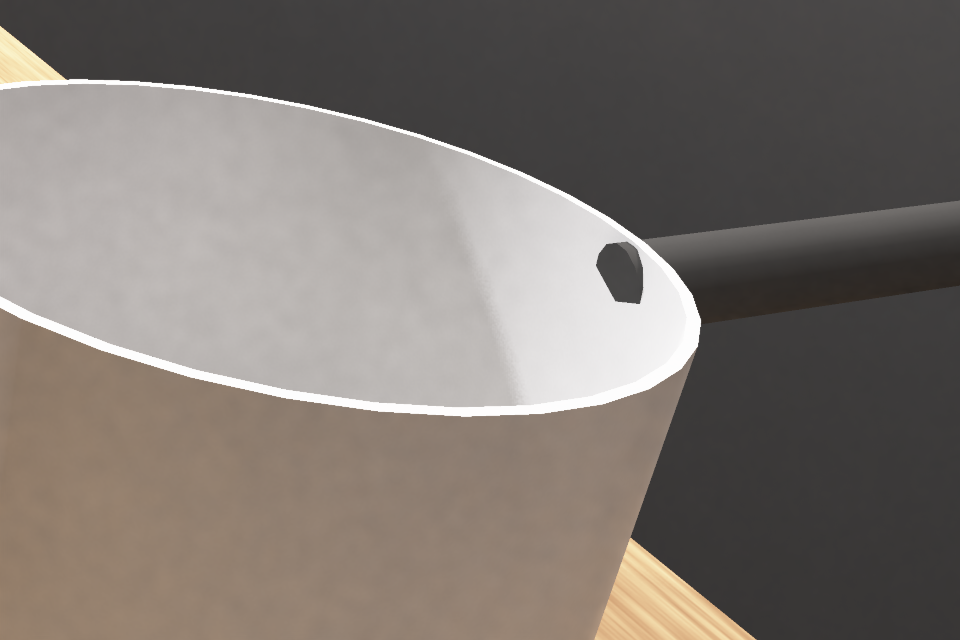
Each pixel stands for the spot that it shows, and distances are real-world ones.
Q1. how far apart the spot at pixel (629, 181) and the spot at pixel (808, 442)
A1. Looks like 18.4 cm.

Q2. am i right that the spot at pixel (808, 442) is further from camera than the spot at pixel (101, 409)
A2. yes

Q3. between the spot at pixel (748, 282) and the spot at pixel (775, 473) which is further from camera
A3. Farther: the spot at pixel (775, 473)

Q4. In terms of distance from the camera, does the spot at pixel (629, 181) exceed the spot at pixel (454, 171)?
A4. yes

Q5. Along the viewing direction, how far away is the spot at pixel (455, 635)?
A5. 27.6 cm.

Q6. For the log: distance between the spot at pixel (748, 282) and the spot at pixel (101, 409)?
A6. Best guess: 17.1 cm.

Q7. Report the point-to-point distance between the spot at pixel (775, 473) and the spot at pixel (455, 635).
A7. Approximately 55.3 cm.

